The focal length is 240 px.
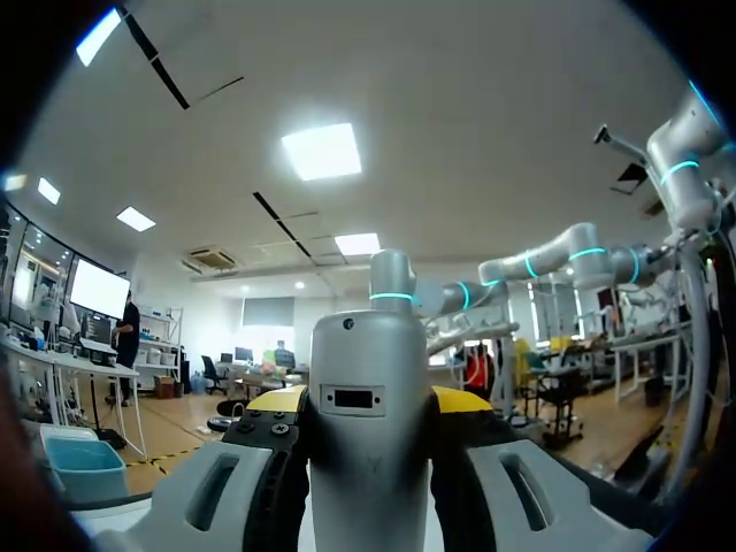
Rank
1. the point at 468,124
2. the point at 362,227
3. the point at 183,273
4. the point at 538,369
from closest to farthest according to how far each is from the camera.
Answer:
1. the point at 468,124
2. the point at 538,369
3. the point at 362,227
4. the point at 183,273

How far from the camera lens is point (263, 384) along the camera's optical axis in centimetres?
188.6

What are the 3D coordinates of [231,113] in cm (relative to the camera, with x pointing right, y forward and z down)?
(-109.6, 128.7, -132.2)

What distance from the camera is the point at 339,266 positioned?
4.254 metres

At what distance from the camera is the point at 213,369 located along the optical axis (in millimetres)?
4184

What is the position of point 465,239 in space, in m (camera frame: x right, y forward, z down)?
(1.404, 3.525, -0.689)

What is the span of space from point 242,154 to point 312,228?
58.59 inches

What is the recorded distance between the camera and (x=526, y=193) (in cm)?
234.4

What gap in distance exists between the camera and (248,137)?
1.566 m

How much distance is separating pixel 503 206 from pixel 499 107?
150.3cm

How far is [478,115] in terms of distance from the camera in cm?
145.8

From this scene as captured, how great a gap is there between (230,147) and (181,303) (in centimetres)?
402.7

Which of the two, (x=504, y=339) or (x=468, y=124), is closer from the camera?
(x=468, y=124)

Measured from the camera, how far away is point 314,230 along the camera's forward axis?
3.160m

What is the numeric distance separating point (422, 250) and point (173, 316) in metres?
5.072

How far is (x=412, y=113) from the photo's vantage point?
4.958 feet

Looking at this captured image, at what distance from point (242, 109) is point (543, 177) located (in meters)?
2.975

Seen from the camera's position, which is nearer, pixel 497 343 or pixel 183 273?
pixel 497 343

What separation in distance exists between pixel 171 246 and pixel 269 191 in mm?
2474

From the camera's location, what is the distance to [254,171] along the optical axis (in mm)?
1977

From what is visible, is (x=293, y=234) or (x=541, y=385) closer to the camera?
(x=541, y=385)

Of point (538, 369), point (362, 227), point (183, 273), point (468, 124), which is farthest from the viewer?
point (183, 273)

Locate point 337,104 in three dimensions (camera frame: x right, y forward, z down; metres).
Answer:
(-0.265, 1.408, -1.319)
